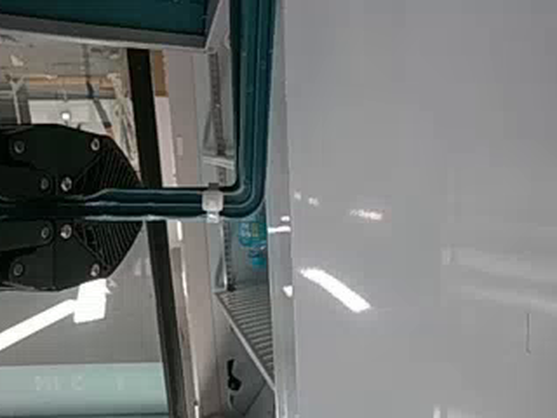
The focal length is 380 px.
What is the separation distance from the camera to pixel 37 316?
866mm

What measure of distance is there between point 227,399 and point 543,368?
71.9 centimetres

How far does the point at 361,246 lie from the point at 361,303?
4.7 centimetres

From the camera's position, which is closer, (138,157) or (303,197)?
(303,197)

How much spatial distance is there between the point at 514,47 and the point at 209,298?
71.9cm

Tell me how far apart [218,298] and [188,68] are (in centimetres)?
48.6

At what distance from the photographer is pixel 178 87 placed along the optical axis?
77.3 centimetres

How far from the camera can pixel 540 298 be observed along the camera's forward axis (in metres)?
0.368

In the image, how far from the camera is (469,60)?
29.2 cm

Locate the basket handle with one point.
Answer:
[174,204]

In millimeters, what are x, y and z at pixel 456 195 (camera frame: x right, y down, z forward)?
(143, -11, 311)

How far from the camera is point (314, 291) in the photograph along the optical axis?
281mm

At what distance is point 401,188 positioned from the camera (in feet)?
0.956

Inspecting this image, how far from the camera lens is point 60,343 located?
2.906 feet

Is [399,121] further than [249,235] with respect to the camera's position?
No

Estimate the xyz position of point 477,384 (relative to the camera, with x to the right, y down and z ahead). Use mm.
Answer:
(186, 164, 360)

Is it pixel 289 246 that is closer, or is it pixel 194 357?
pixel 289 246

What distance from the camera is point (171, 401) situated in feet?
2.908
